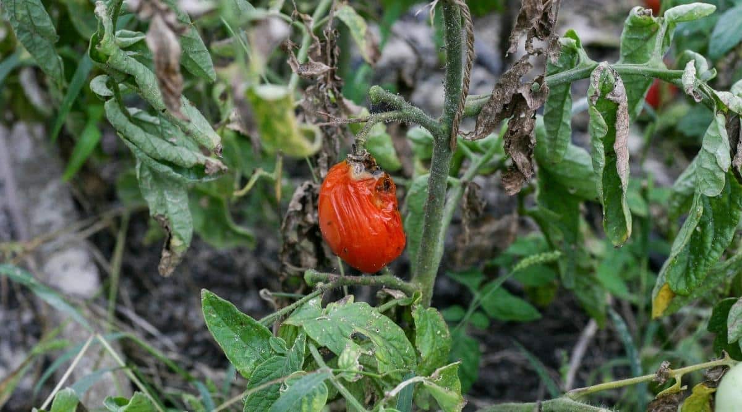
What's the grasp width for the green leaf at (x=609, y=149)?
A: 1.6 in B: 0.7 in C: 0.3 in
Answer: B
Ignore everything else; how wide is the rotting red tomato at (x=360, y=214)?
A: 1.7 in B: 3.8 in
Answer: A
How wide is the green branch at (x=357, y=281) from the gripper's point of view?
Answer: 0.2 in
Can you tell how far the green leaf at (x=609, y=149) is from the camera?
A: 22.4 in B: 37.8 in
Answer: A
